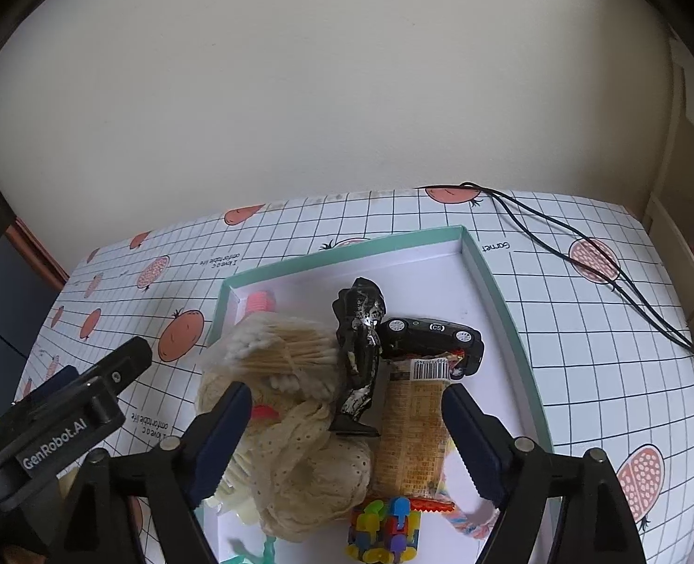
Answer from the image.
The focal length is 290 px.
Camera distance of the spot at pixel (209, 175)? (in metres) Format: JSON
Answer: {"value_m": 0.431}
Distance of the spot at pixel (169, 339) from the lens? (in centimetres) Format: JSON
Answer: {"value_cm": 27.7}
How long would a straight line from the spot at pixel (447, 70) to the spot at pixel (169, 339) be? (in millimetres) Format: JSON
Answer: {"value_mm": 447}
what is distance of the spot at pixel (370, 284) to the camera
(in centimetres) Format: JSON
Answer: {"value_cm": 19.1}
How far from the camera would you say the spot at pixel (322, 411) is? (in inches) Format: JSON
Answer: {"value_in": 6.0}
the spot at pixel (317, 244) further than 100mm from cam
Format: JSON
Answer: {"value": true}
